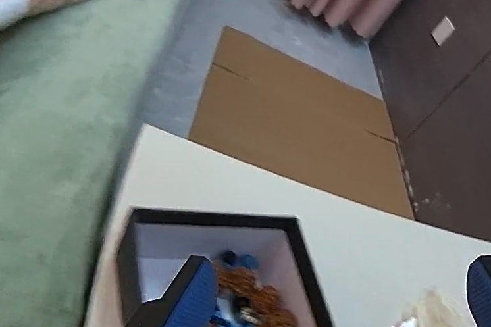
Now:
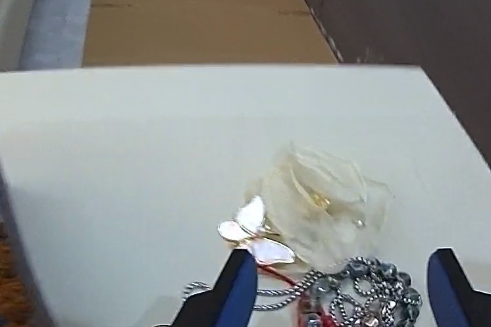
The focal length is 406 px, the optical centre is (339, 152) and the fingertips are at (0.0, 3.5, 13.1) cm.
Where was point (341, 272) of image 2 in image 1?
out of view
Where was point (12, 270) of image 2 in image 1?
out of view
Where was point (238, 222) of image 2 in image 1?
out of view
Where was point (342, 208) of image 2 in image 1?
out of view
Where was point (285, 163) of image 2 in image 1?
[429, 300]
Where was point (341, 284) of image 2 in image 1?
out of view
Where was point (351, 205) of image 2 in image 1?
out of view
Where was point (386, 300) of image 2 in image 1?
out of view
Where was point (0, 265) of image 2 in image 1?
[288, 326]
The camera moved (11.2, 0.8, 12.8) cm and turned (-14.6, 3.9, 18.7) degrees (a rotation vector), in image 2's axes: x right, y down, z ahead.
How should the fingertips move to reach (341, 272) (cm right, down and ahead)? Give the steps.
In image 1: out of view, so can't triangulate
Depth by eye: about 21.2 cm
Right of the camera: about 0.1 cm
Down from the camera: about 6.5 cm
From the fingertips = (right, down, depth) - fingertips = (0.1, 6.5, 21.2) - (0.0, 3.5, 13.1) = (0.1, 3.0, 8.1) cm
Between the fingers? no
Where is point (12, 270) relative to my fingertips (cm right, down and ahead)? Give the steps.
In image 1: out of view, so can't triangulate
Depth by eye: about 11.6 cm
Right of the camera: about -12.9 cm
Down from the camera: about 4.7 cm
From the fingertips = (right, down, depth) - fingertips = (-12.9, 4.7, 11.6) - (0.0, 3.5, 13.1) = (-12.9, 1.2, -1.5) cm
Between the fingers? no
